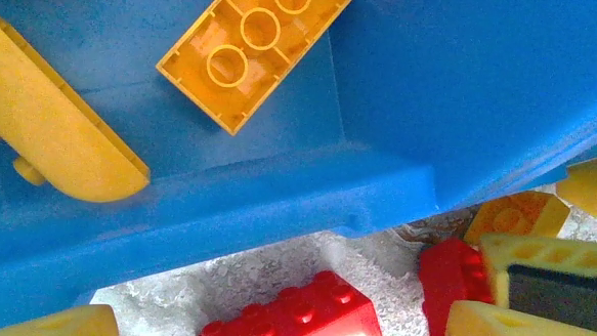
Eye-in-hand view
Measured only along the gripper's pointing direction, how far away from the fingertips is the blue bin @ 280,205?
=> 0.9 in along the approach axis.
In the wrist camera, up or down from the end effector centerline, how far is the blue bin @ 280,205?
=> Moving 0.8 in up aligns it.
